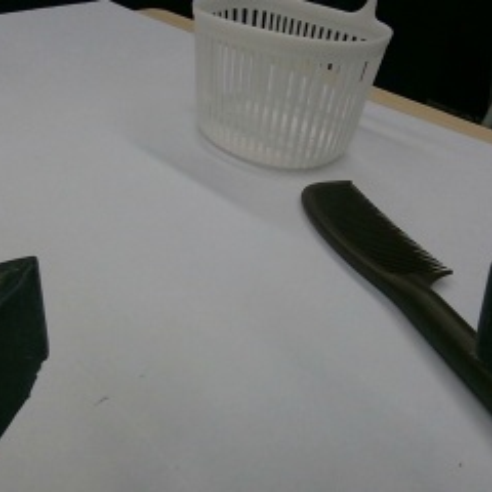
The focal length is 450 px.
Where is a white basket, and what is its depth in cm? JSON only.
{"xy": [288, 87], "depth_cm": 28.2}
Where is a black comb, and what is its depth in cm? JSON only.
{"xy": [404, 277], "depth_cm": 23.6}
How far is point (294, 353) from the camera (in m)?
0.21
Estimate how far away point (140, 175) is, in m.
0.31
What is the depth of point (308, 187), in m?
0.31
